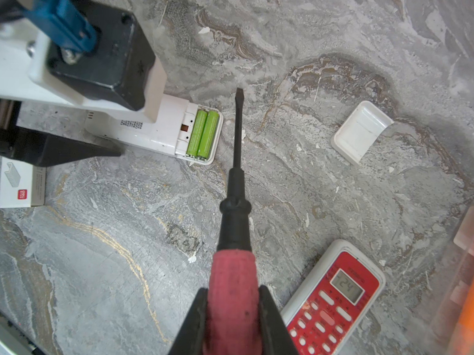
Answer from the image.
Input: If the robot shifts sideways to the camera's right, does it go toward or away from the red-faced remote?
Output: Toward
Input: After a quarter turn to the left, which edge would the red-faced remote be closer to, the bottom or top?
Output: Top
